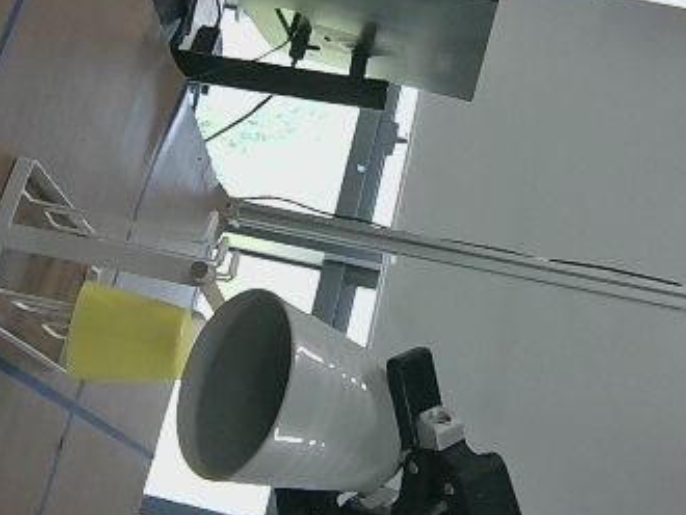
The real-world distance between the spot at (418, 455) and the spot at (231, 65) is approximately 89.5 centimeters.
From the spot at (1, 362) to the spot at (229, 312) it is 40.7 centimeters.
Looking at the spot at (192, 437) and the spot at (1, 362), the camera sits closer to the spot at (192, 437).
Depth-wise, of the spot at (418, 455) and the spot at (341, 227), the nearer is the spot at (418, 455).
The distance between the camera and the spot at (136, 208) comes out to 106.2 centimeters.
